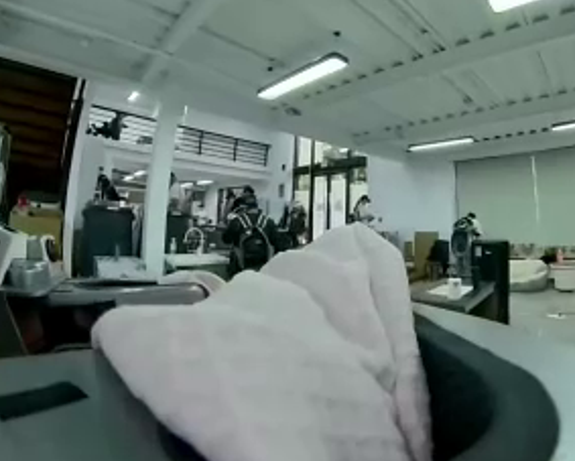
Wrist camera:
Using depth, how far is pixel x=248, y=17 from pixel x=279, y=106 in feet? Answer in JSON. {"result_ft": 6.6}
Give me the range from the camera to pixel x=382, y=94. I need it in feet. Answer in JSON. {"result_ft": 11.9}
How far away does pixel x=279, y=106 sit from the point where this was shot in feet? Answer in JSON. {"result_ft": 14.0}
